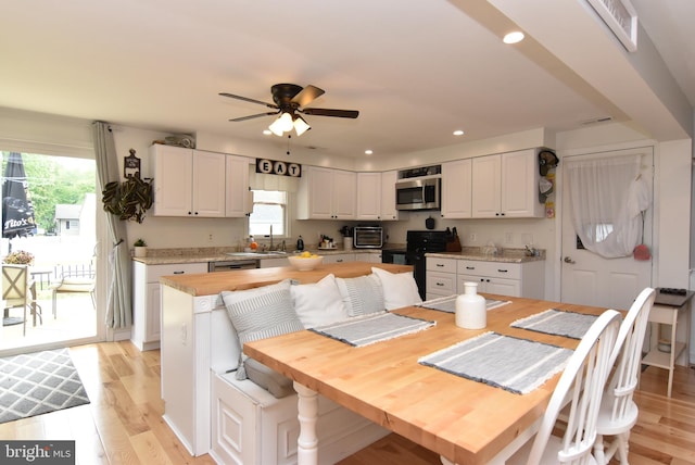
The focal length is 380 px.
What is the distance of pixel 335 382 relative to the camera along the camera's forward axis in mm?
1198

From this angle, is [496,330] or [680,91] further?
[680,91]

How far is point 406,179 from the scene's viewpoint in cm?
555

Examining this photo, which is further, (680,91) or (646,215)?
(646,215)

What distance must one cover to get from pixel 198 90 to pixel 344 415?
2633 millimetres

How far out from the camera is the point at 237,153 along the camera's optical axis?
185 inches

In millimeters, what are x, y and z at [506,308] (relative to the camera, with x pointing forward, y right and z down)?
(2254, 935, 444)

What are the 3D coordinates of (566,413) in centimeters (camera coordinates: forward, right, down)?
(191, 109, 90)

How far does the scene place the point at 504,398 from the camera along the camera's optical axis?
108 cm

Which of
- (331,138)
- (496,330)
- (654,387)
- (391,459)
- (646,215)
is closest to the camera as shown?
(496,330)

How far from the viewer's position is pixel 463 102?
3303 millimetres

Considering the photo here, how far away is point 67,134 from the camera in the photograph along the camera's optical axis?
3.96 metres

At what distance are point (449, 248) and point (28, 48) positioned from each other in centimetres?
447

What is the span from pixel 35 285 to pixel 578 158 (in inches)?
233

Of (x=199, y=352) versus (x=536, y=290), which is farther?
(x=536, y=290)

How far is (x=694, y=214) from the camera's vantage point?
11.4 ft

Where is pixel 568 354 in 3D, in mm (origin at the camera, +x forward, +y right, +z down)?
(1440, 830, 459)

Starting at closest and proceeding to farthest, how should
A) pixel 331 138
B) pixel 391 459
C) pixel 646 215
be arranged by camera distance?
pixel 391 459 < pixel 646 215 < pixel 331 138

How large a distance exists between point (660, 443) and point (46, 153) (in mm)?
5555

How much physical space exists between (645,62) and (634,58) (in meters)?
0.28

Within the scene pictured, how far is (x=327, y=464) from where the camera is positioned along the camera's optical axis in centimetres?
200

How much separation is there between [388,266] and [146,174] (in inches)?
118

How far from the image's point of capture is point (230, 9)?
195cm
